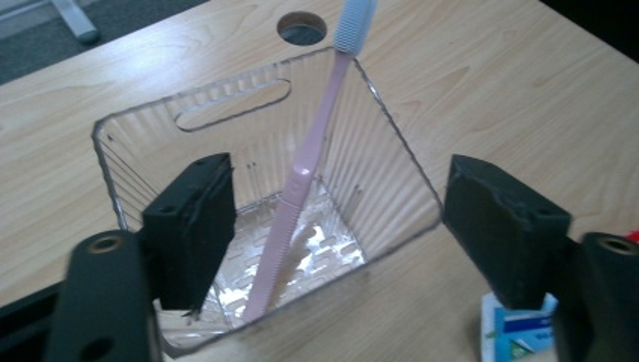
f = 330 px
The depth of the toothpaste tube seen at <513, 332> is 188 mm.
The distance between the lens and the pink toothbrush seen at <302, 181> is 159 mm.
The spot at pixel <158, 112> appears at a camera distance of 130 mm.
